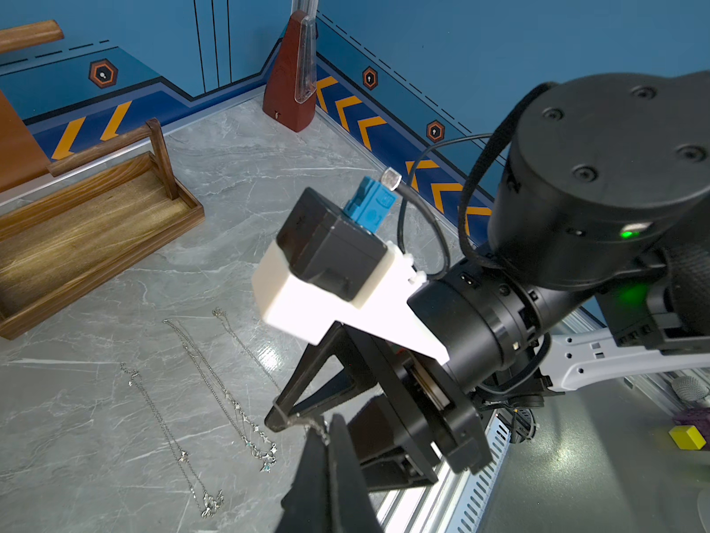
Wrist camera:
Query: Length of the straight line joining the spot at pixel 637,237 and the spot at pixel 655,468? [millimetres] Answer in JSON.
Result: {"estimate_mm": 722}
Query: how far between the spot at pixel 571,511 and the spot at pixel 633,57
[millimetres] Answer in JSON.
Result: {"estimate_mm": 631}
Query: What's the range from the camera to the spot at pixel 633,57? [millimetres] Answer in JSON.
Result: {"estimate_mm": 446}
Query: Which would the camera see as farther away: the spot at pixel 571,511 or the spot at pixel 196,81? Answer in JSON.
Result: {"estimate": "spot at pixel 196,81"}
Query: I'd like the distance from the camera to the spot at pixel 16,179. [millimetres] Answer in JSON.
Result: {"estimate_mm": 453}
